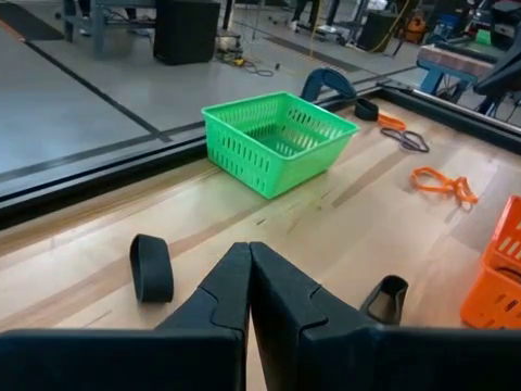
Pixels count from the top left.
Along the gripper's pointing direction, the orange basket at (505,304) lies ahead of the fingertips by 9.6 centimeters.
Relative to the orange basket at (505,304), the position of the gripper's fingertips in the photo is higher.
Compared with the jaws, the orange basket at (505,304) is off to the right.
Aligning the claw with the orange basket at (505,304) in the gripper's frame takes 17.8 centimeters to the right and 8.9 centimeters down.
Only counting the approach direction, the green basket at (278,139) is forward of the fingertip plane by 35.3 centimeters.
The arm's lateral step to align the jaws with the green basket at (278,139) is 6.4 centimeters to the right.
